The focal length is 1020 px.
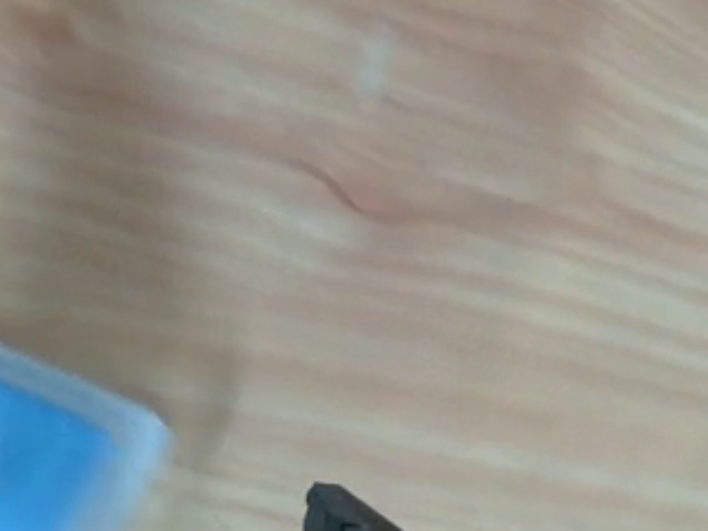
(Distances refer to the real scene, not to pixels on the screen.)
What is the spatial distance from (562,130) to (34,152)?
89mm

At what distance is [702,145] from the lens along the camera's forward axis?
19.9cm

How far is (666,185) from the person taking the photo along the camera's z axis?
19.9 cm

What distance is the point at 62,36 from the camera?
0.467 feet

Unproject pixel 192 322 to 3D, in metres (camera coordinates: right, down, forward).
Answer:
(-0.027, 0.009, 0.166)

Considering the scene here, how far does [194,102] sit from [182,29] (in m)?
0.011

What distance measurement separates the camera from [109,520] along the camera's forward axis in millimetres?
171

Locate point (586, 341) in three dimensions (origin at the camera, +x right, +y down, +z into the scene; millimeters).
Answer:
(42, 15, 204)

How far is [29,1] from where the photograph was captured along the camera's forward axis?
0.139 meters

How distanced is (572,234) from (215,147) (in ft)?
0.228

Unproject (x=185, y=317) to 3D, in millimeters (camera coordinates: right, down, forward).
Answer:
(-28, 8, 165)

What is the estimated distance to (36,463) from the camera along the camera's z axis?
0.530 ft

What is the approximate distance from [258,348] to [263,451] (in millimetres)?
21

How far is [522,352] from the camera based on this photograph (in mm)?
198

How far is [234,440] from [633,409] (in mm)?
84

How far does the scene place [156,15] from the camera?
0.484 feet

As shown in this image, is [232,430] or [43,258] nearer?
[43,258]

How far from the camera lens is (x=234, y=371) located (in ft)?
0.566

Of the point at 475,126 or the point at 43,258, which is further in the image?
the point at 475,126

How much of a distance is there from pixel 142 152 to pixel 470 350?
7.3 cm
